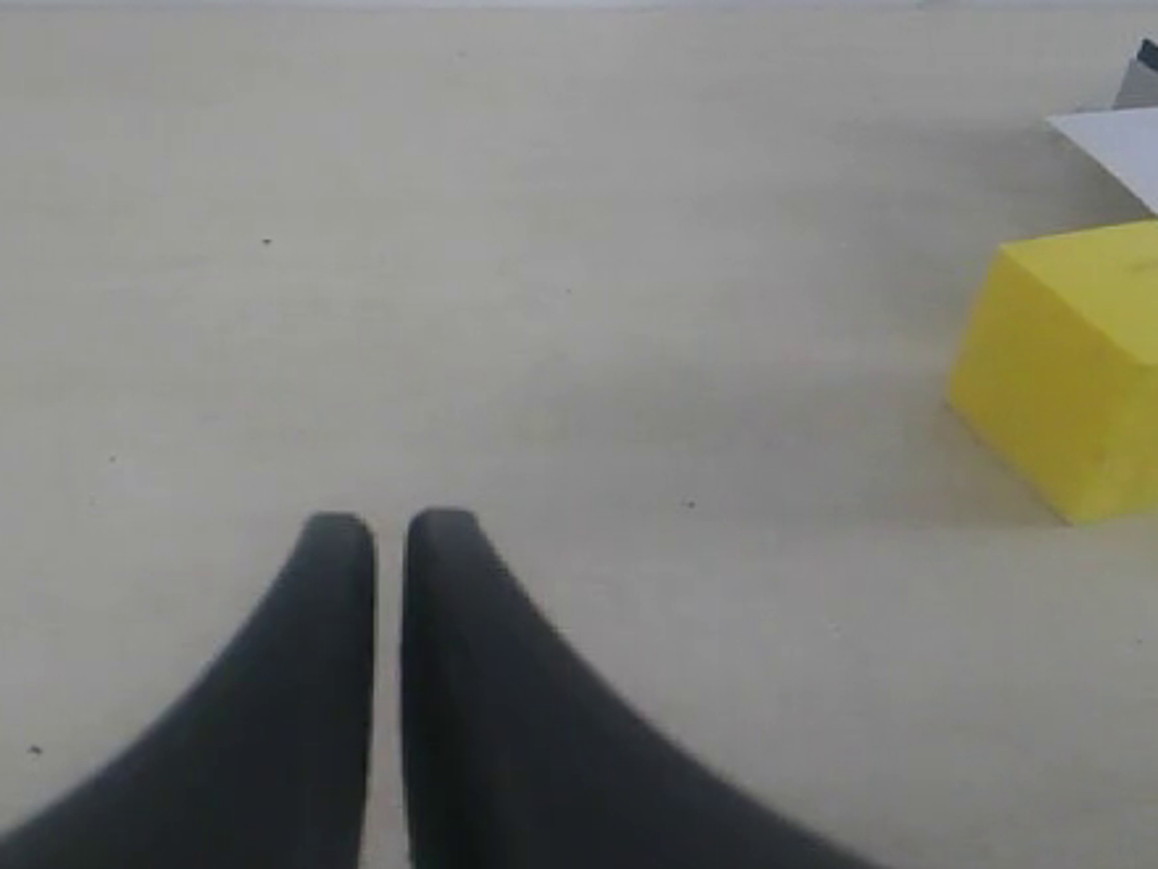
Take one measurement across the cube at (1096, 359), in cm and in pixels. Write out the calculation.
Physical span ≈ 8.6 cm
Opposite edges: (1096, 230), (1096, 520)
Span in the image = 520 − 230 = 290 px
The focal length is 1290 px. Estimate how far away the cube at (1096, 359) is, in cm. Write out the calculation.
Depth = focal length × physical span / span in the image = 1290 × 8.6 / 290 = 38.3 cm
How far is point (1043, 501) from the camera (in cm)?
39.2
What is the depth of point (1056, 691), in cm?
33.5
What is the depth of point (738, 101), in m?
0.606
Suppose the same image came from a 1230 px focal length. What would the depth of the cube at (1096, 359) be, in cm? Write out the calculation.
Depth = focal length × physical span / span in the image = 1230 × 8.6 / 290 = 36.5 cm
